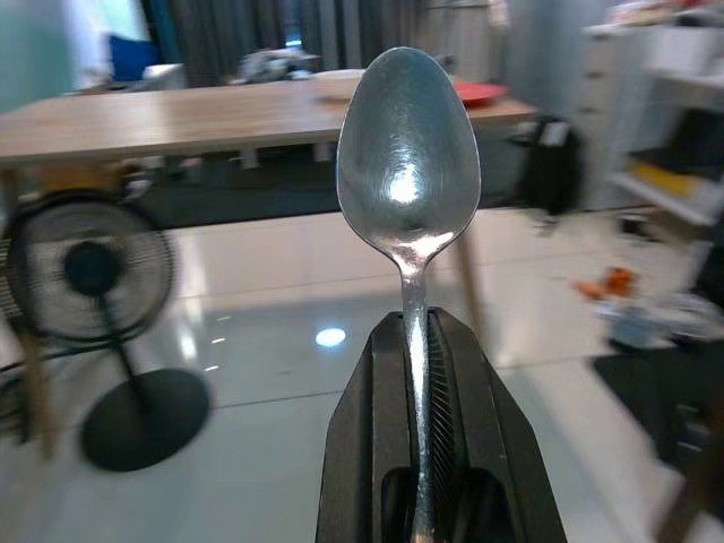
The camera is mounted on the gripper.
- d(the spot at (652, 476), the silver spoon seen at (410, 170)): 102.8 cm
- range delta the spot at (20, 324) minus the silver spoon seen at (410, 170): 71.9 cm
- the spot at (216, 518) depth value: 84.7 cm
